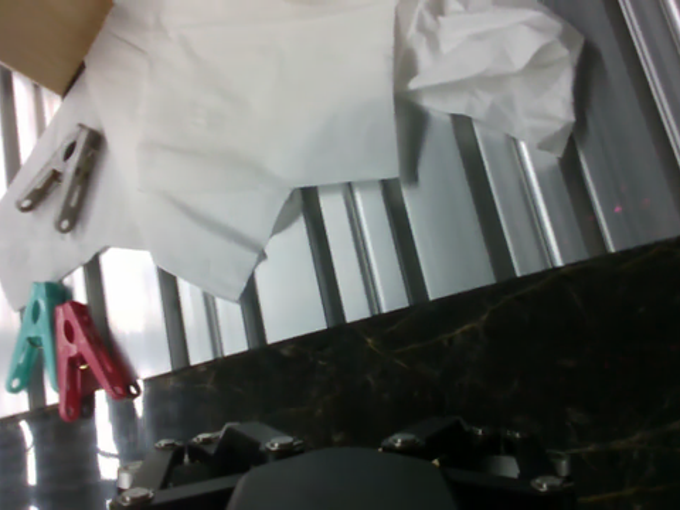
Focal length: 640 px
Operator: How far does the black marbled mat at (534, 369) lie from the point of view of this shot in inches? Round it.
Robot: 11 in.
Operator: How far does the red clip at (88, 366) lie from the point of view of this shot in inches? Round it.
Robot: 13 in.
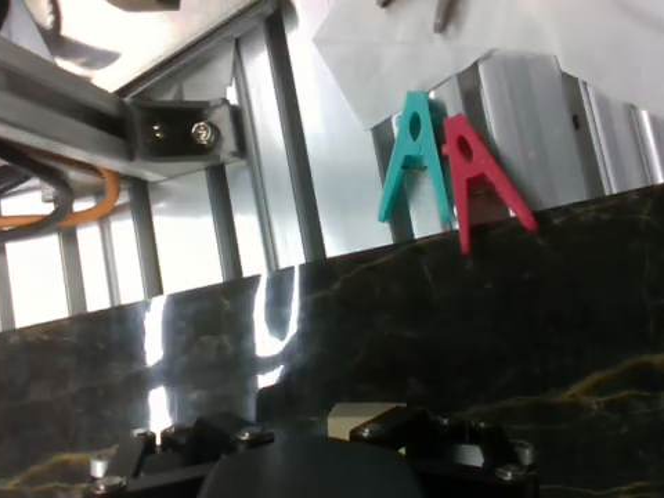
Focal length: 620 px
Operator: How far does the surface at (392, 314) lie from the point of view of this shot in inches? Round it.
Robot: 11 in.
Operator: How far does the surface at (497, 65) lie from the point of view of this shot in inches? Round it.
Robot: 10 in.
